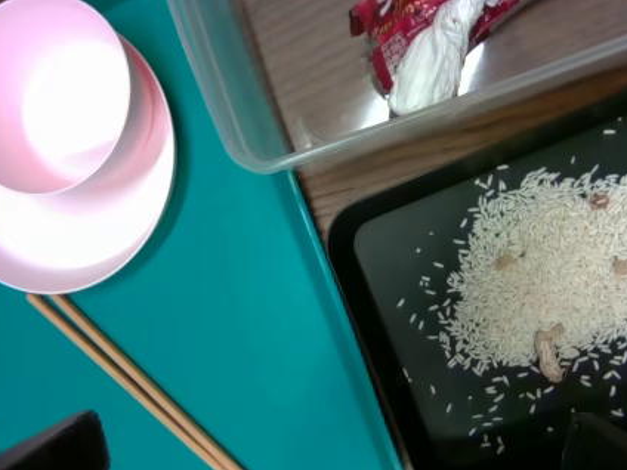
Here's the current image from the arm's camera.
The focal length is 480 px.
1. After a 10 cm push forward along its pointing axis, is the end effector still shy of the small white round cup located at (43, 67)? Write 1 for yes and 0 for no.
1
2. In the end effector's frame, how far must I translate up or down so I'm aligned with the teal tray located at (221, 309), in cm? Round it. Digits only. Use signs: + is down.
9
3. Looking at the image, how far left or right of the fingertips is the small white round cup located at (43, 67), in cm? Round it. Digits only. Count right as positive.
-20
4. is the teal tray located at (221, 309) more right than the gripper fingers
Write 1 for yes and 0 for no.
0
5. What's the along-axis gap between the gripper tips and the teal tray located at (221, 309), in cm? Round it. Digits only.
21
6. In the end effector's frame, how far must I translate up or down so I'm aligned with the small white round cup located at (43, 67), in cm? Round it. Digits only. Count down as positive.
-6
